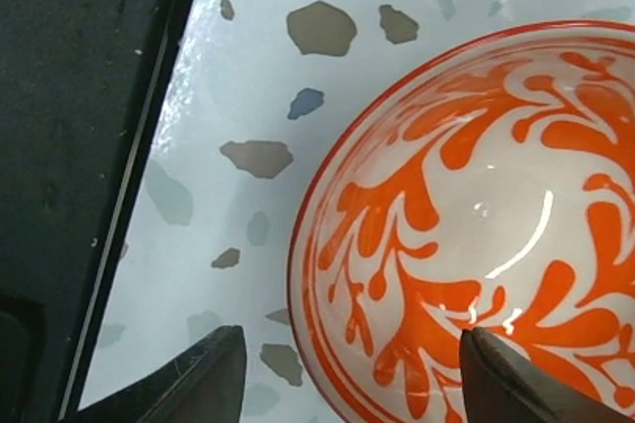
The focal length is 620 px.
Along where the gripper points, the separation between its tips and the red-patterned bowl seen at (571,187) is 0.047 meters.
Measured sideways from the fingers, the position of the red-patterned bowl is 0.063 meters to the right.
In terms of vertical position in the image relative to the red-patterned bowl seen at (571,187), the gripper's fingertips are further down.
